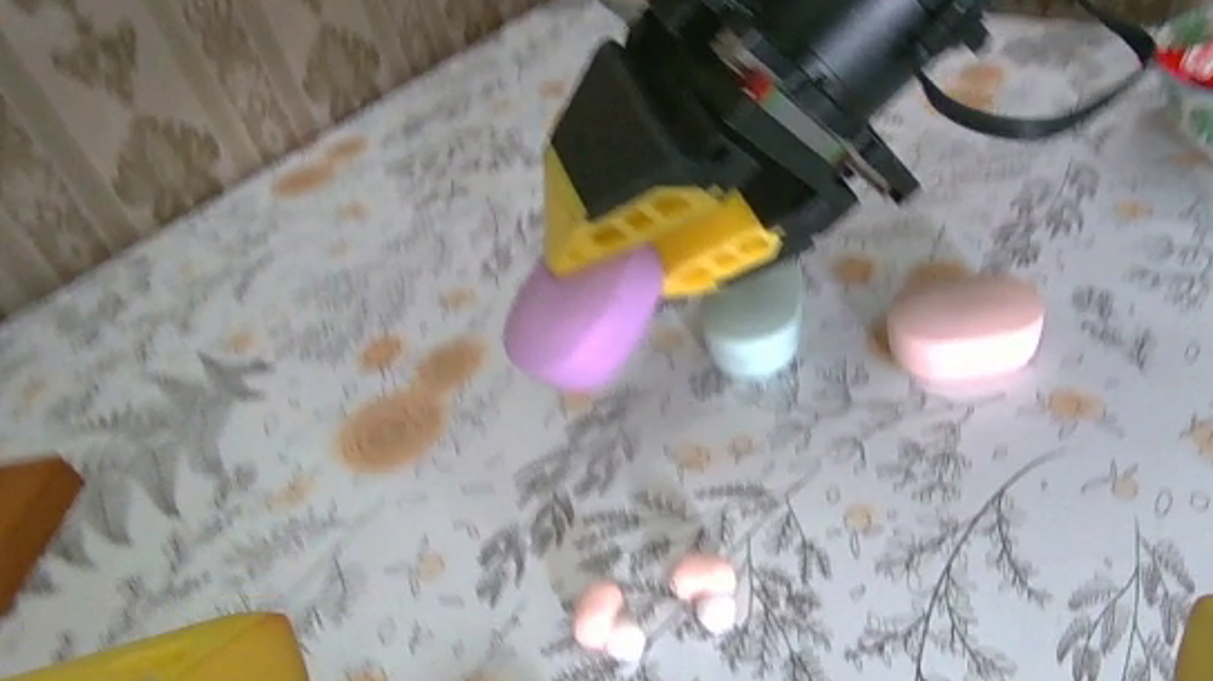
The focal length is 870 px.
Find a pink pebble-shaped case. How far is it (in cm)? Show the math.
Pixel: (966, 329)
Opposite edges: (887, 339), (1044, 323)
Size in the image = √((1044 − 887)² + (339 − 323)²) = 158 px
Actual size ≈ 5.9 cm
Depth = focal length × actual size / size in the image = 870 × 5.9 / 158 = 32.5 cm
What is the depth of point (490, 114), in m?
0.591
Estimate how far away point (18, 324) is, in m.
0.459
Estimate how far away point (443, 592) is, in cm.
29.3
